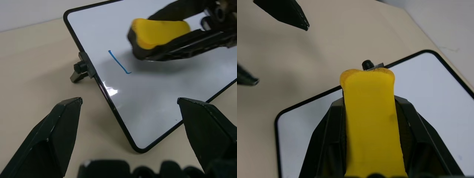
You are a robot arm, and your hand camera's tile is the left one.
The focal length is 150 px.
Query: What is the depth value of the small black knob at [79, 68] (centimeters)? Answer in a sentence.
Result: The depth is 16.7 centimeters.
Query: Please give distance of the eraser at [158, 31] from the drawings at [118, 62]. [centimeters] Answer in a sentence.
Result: My estimate is 6.7 centimeters.
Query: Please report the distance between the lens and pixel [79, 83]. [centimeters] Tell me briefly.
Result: Roughly 25.8 centimeters.
